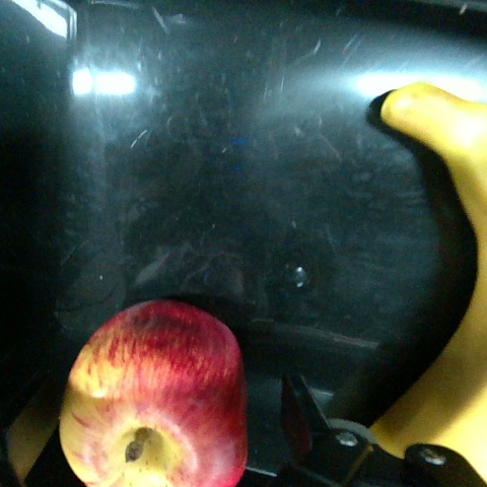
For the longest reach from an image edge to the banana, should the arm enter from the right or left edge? left
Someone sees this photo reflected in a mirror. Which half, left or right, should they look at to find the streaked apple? right
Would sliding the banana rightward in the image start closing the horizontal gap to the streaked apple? no
